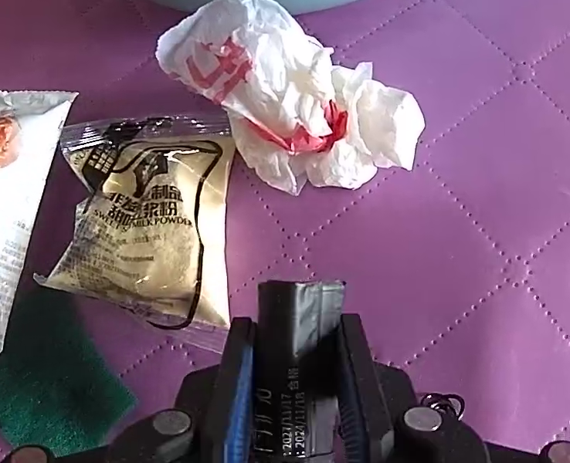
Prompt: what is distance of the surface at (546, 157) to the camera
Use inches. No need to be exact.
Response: Around 6 in.

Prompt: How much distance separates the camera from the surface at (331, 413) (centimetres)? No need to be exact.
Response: That's 11 cm.

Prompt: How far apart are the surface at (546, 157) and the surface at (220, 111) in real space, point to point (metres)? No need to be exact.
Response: Best guess: 0.14 m.

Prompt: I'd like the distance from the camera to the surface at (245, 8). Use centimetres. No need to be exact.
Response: It's roughly 15 cm from the lens.

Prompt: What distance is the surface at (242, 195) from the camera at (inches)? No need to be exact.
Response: Around 7 in.

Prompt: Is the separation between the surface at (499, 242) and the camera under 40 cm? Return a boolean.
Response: True

